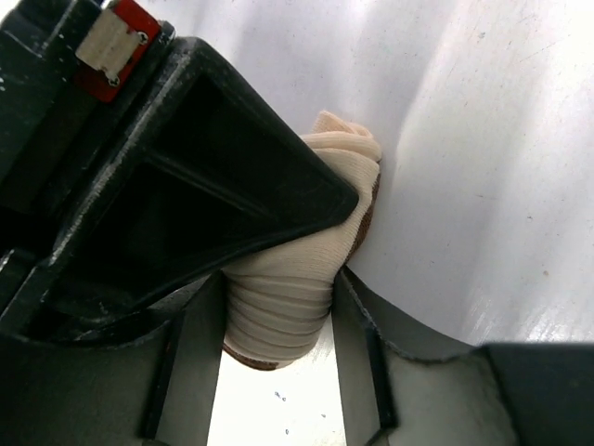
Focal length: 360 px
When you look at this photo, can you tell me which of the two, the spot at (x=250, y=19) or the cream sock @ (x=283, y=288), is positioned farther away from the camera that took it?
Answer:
spot at (x=250, y=19)
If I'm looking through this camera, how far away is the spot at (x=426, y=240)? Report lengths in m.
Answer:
0.137
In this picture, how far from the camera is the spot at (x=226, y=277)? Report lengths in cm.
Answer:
12.7
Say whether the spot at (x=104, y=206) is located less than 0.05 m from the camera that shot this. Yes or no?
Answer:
no
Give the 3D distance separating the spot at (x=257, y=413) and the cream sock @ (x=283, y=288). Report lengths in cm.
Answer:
8.8
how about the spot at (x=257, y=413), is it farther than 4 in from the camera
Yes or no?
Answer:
yes
